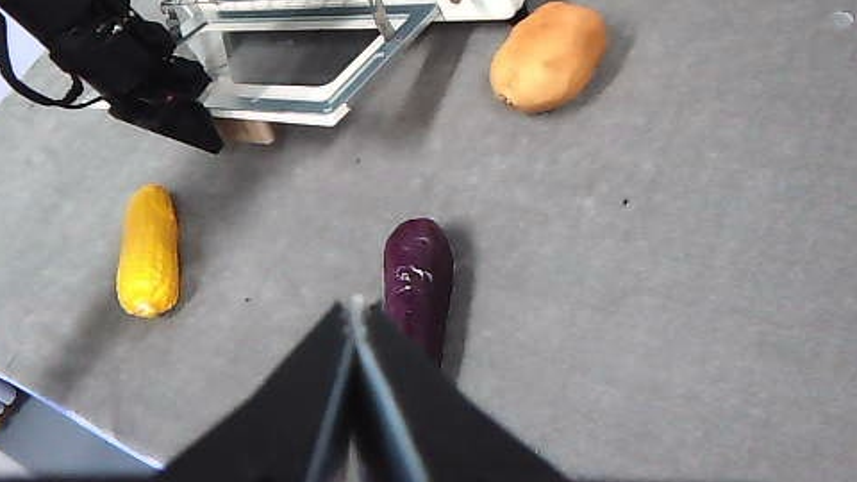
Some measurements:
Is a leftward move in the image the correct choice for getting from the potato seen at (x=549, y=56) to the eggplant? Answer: Yes.
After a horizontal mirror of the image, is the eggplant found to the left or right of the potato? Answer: Right.
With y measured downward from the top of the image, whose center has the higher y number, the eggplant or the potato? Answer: The eggplant.
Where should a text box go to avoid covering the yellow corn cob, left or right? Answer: Right.
